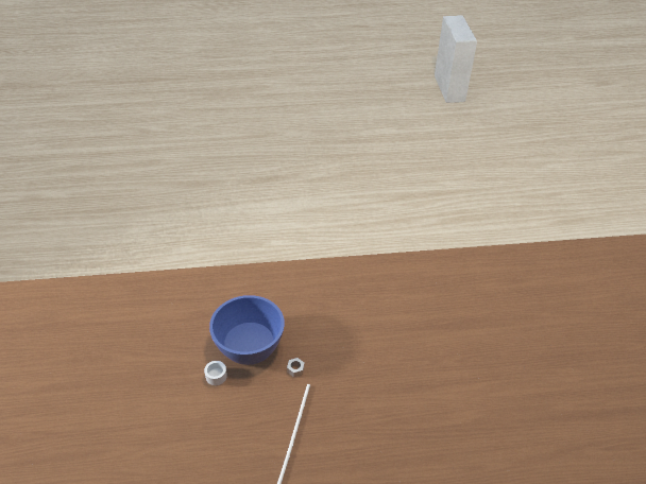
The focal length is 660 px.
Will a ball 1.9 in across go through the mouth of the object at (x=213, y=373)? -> Nope
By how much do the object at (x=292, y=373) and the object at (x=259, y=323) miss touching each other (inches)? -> 1.2
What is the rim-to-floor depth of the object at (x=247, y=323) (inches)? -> 1.9
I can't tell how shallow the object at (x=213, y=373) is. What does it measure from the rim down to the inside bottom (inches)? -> 0.6
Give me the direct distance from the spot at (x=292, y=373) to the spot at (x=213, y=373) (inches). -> 5.1
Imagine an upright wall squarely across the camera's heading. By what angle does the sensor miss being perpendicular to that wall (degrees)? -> 45
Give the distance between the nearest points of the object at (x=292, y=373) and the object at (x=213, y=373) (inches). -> 3.9
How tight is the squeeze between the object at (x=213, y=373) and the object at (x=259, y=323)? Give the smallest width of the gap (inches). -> 0.5
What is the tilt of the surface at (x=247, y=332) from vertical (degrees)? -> 90
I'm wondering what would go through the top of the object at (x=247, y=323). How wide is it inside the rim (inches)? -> 4.4
